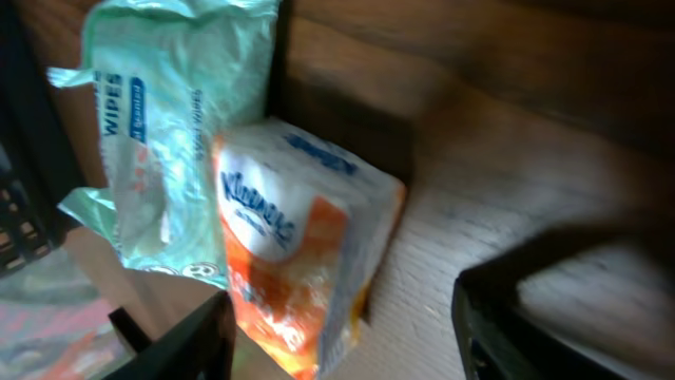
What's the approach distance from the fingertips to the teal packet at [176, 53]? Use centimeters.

The approach-axis offset between the TCP and the teal packet at [176, 53] is 2.5 centimeters.

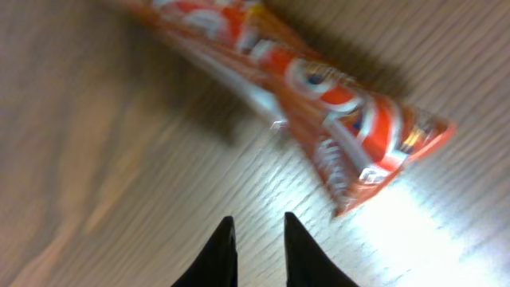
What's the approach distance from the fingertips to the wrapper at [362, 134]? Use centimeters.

The approach-axis offset between the TCP and the wrapper at [362, 134] is 0.7 centimeters.

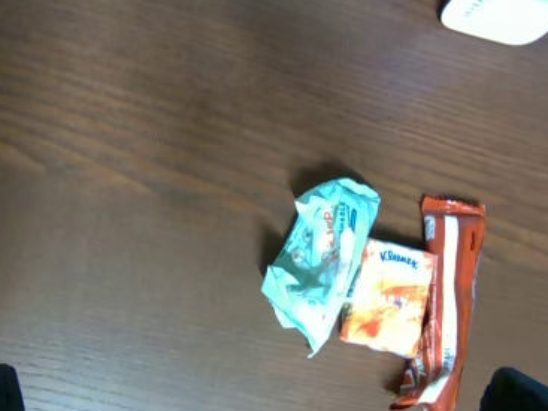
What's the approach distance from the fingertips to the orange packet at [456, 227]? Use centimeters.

The approach-axis offset between the TCP and the orange packet at [456, 227] is 24.6 centimeters.

